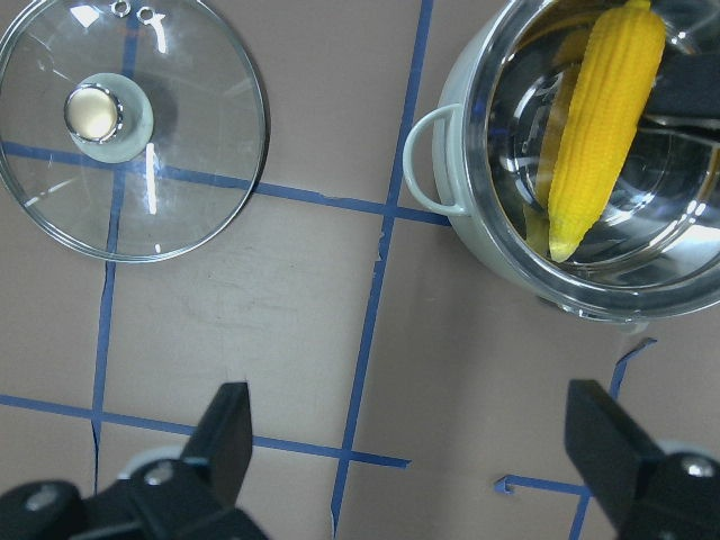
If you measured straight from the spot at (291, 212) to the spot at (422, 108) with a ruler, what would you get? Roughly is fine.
The distance from the spot at (291, 212) to the spot at (422, 108) is 137 mm.

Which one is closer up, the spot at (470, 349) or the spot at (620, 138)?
Comparing the spot at (470, 349) and the spot at (620, 138), the smaller distance from the camera belongs to the spot at (620, 138).

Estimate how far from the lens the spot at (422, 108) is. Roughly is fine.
The camera is separated from the spot at (422, 108) by 430 mm.

